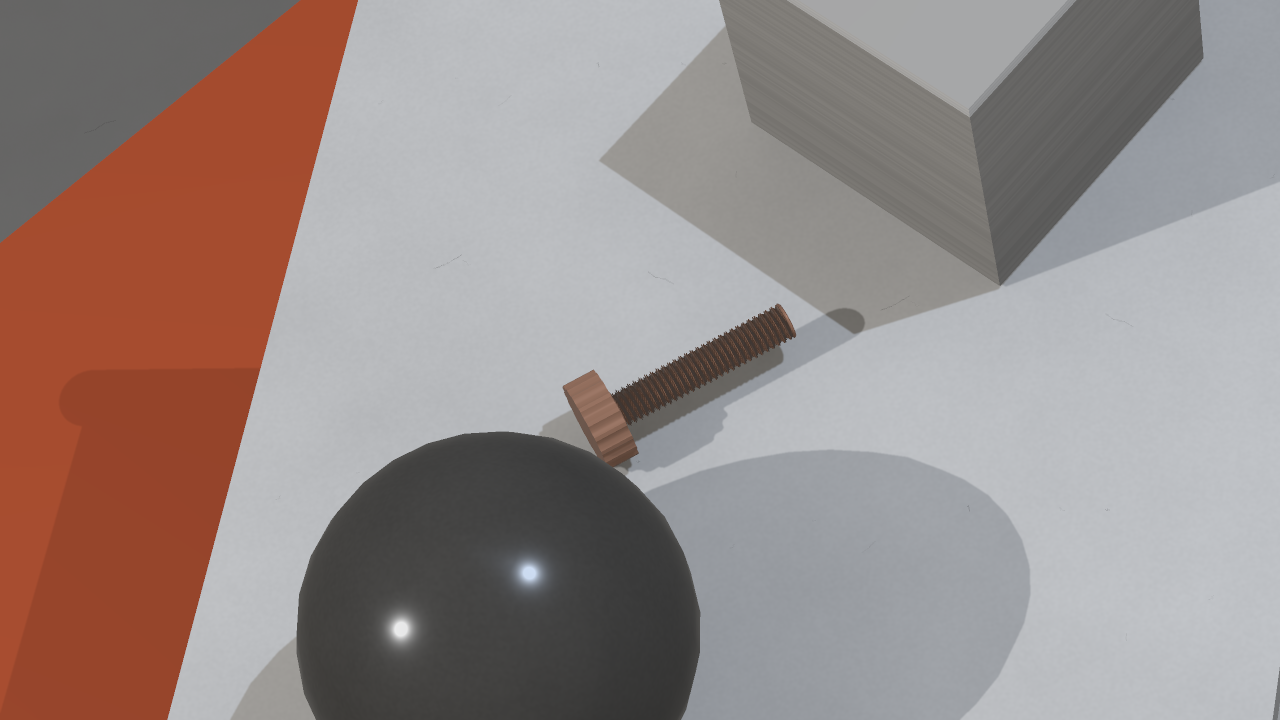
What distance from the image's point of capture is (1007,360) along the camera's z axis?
625 millimetres

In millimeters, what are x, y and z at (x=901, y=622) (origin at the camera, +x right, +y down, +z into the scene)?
(38, 38, 607)

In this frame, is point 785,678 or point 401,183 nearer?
point 785,678

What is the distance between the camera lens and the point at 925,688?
0.602 m

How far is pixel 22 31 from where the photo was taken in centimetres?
201.0

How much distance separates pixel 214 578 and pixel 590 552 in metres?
0.088

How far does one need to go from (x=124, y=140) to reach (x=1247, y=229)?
1384 mm

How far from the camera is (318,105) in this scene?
3.363 ft

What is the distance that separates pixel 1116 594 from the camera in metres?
0.604

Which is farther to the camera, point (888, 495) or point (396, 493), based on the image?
point (888, 495)

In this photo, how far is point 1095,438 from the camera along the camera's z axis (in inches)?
24.27

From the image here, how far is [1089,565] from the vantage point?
0.607 meters

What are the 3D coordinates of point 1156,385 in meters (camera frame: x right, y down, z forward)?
(0.077, 0.004, 0.619)

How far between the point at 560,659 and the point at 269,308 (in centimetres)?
45.1

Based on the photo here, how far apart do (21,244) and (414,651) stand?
0.481 m

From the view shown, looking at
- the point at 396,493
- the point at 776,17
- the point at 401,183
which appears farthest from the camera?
the point at 401,183

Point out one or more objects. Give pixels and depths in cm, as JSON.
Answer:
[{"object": "ball", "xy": [498, 592], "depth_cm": 55.8}]

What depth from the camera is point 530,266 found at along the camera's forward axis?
647 mm
